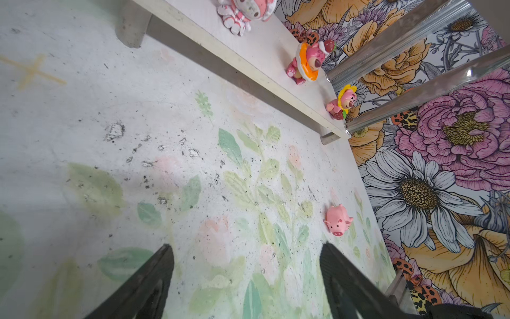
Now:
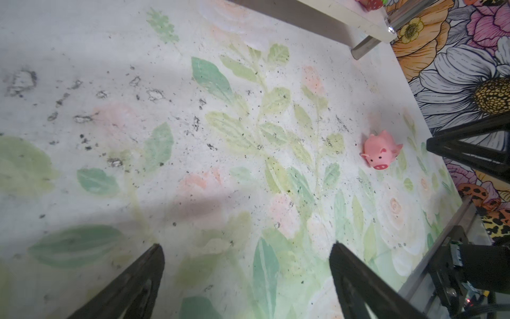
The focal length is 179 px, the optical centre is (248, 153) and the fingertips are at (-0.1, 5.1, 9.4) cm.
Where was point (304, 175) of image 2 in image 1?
[284, 232]
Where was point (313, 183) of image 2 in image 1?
[289, 240]
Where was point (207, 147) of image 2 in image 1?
[222, 198]
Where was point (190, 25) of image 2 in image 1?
[220, 105]
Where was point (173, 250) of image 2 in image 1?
[191, 280]
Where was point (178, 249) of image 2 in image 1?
[194, 279]
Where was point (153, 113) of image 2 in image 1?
[191, 166]
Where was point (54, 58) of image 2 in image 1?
[137, 117]
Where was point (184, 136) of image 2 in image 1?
[208, 187]
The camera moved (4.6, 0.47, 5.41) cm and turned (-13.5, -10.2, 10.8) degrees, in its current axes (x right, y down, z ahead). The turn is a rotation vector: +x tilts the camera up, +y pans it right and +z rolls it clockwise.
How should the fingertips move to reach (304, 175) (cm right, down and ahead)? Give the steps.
Same point in image 1: (284, 232)
Lens distortion: small
Corrected for the turn = (284, 232) rotated by (13.5, 10.2, -10.8) degrees = (325, 178)
Disparity in x = 325 − 304 = 21 px
Pixels from centre = 325 − 248 = 77 px
Depth = (focal length × move right − pixels from centre × move ahead) / disparity = (179 × 4.6 − 77 × 5.41) / 21 = (823.4 − 416.57) / 21 = 406.83 / 21 = 19.4 cm
Right of the camera ≈ 6.0 cm
Down from the camera ≈ 2.2 cm
From the fingertips = (right, down, depth) − fingertips = (6.0, 2.2, 19.4) − (-0.1, 5.1, 9.4) = (6.1, -2.9, 10.0) cm
Between the fingers? no
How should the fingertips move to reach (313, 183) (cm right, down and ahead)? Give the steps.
Same point in image 1: (289, 240)
Lens distortion: small
Corrected for the turn = (289, 240) rotated by (13.5, 10.2, -10.8) degrees = (331, 185)
Disparity in x = 331 − 313 = 18 px
Pixels from centre = 331 − 248 = 83 px
Depth = (focal length × move right − pixels from centre × move ahead) / disparity = (179 × 4.6 − 83 × 5.41) / 18 = (823.4 − 449.03) / 18 = 374.37 / 18 = 20.8 cm
Right of the camera ≈ 7.5 cm
Down from the camera ≈ 3.3 cm
From the fingertips = (right, down, depth) − fingertips = (7.5, 3.3, 20.8) − (-0.1, 5.1, 9.4) = (7.6, -1.8, 11.4) cm
Between the fingers? no
